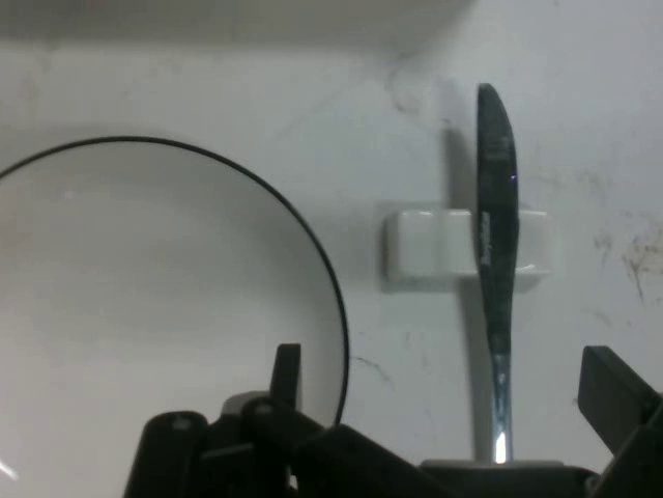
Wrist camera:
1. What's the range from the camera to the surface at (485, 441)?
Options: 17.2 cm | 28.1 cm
28.1 cm
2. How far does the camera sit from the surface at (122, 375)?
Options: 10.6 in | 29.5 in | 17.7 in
10.6 in
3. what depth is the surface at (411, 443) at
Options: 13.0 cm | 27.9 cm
27.9 cm
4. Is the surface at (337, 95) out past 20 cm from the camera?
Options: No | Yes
Yes
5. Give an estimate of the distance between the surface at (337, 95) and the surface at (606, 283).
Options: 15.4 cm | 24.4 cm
15.4 cm
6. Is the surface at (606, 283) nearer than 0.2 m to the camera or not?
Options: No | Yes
No
